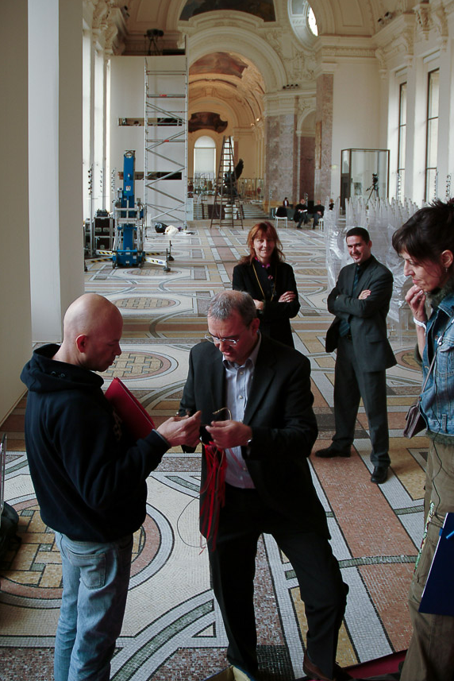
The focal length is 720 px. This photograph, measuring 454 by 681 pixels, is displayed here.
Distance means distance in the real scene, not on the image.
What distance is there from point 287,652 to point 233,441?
1.18m

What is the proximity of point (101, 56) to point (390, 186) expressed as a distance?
37.2 ft

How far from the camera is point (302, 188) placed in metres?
37.2

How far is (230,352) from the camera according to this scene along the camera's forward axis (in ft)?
8.63

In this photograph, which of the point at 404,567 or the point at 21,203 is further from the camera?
the point at 21,203

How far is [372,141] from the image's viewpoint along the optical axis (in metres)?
28.7

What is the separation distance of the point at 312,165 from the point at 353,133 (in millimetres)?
9203

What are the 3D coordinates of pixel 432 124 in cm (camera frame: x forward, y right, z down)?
(2326, 668, -702)

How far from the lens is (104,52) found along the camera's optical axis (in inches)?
915

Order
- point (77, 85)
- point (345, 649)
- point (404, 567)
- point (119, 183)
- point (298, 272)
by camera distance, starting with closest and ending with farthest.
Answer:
point (345, 649), point (404, 567), point (77, 85), point (298, 272), point (119, 183)

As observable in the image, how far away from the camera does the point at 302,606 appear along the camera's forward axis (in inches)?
133

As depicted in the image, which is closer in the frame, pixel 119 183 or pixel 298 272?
pixel 298 272

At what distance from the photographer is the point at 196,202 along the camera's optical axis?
131 ft

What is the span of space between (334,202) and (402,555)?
24.2 m

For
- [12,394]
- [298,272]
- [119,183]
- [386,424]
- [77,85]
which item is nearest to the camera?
[386,424]

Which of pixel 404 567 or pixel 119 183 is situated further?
pixel 119 183

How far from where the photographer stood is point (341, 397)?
5.15 m

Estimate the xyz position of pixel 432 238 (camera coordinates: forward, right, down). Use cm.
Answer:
(228, 66, -32)

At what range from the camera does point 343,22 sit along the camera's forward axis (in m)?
27.7

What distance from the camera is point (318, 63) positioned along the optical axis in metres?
29.0

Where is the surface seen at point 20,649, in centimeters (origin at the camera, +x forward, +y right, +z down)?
(308, -89, 133)

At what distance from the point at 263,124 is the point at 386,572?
139 feet

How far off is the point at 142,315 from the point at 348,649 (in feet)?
26.4
